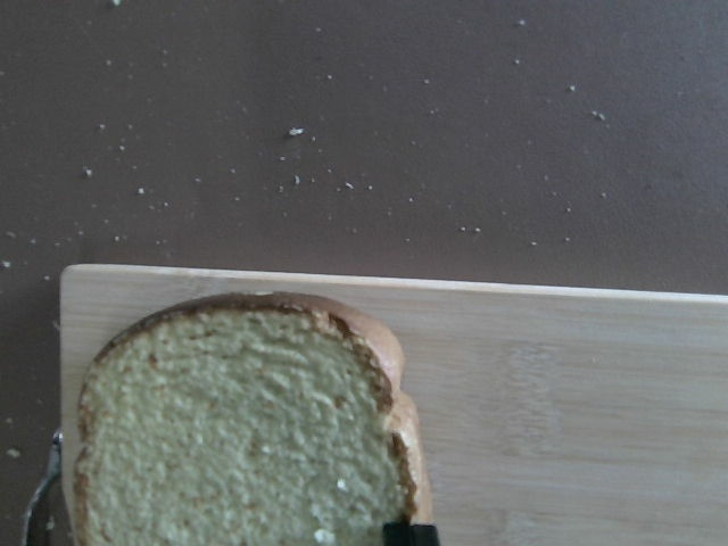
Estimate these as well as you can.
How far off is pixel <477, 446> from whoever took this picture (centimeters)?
17.7 cm

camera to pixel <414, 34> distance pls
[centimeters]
18.3 cm

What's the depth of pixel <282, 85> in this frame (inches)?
7.4 in

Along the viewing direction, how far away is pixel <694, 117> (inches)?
7.0 in

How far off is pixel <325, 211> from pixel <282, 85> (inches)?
1.9 in

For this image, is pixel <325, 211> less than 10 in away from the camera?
yes

